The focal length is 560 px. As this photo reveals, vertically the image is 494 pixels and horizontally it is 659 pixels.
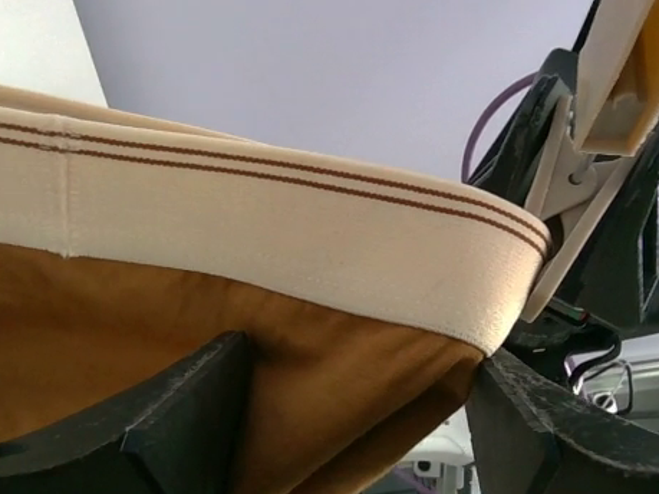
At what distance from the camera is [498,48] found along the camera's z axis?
62.7 centimetres

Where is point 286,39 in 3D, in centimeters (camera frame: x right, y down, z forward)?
(-4.5, -22.3, 62.3)

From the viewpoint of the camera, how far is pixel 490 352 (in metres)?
0.123

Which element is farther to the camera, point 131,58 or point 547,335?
point 131,58

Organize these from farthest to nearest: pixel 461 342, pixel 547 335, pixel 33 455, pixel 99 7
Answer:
1. pixel 99 7
2. pixel 547 335
3. pixel 461 342
4. pixel 33 455

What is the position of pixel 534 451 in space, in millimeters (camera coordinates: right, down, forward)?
(30, 30, 78)

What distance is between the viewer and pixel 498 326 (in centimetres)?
12.4

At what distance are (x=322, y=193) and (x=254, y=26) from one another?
1.797 ft

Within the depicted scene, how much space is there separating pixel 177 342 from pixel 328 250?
0.155 feet

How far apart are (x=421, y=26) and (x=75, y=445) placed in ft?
2.029

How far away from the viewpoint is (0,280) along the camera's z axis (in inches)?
5.45

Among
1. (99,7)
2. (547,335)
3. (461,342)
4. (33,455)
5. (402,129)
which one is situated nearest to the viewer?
(33,455)

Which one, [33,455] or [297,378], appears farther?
[297,378]

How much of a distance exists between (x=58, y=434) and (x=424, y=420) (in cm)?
8.1

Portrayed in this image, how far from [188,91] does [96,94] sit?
110mm

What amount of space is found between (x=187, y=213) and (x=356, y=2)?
21.49 inches

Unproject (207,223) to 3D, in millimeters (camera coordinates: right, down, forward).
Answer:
(-26, -5, 125)

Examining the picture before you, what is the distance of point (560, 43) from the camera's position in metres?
0.625

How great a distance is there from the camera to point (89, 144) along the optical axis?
0.122 m

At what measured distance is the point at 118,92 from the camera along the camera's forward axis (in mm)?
644

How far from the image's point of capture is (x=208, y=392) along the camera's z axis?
0.378ft

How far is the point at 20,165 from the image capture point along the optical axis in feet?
0.408

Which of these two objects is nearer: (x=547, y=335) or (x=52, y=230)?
(x=52, y=230)
